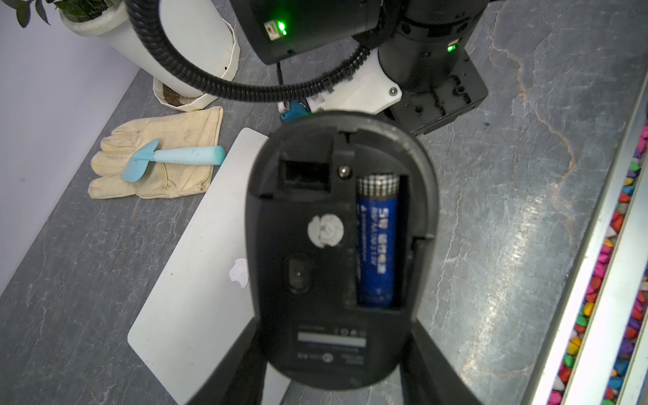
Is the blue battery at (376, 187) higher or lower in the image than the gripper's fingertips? higher
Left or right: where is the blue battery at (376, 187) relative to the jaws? right
